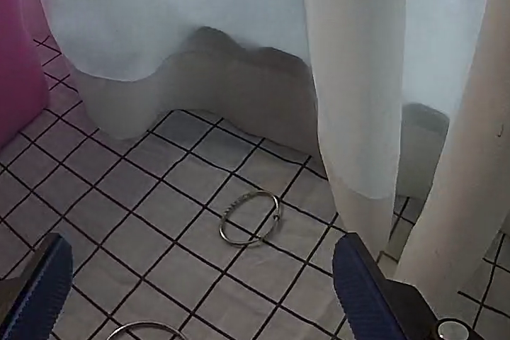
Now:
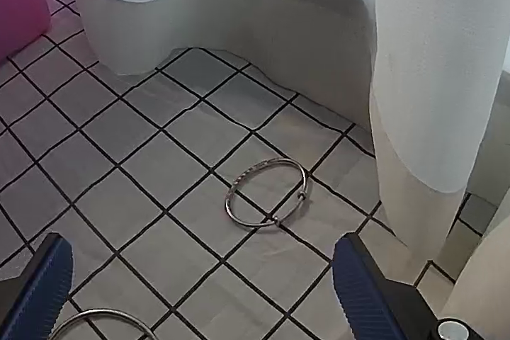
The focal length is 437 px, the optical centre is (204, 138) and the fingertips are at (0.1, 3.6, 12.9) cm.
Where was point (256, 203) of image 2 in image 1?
[243, 226]
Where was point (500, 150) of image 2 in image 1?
[419, 159]
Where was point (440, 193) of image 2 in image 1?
[372, 199]
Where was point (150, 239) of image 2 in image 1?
[166, 264]
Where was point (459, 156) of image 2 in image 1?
[380, 170]
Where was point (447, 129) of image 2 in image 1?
[368, 154]
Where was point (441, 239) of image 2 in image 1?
[386, 233]
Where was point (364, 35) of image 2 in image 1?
[308, 88]
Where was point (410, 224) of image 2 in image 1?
[361, 226]
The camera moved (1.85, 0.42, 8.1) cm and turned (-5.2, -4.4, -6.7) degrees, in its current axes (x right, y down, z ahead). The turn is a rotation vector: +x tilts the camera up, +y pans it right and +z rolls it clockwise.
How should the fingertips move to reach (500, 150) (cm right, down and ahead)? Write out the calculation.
Same point in image 1: (419, 159)
Lens distortion: too large to triangulate
Depth by eye ≈ 21.0 cm
Right of the camera ≈ 17.1 cm
Down from the camera ≈ 0.7 cm
Offset = (right, down, depth) - fingertips = (17.1, 0.7, 21.0) - (0.1, 3.6, 12.9) = (17.0, -2.9, 8.1) cm
If I closed now, would that point be between the fingertips? no
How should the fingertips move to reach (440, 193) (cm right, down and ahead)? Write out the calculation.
Same point in image 1: (372, 199)
Lens distortion: too large to triangulate
Depth by eye ≈ 18.0 cm
Right of the camera ≈ 10.9 cm
Down from the camera ≈ 2.6 cm
Offset = (right, down, depth) - fingertips = (10.9, 2.6, 18.0) - (0.1, 3.6, 12.9) = (10.8, -1.0, 5.1) cm
If I closed now, would that point be between the fingertips? no
